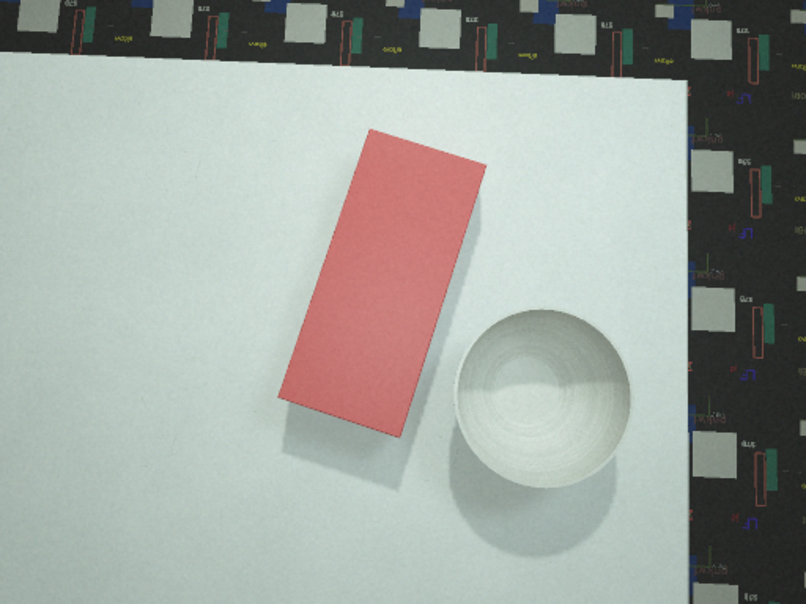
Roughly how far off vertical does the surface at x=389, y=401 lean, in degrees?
Roughly 90 degrees
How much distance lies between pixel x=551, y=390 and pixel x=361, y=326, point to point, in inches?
Roughly 5.2 inches
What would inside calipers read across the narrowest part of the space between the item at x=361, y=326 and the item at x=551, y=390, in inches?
Roughly 0.8 inches
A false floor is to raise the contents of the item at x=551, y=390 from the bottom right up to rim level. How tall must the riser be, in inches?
Roughly 1.7 inches
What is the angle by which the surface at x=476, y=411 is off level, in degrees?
Roughly 50 degrees
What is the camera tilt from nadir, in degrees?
Roughly 5 degrees
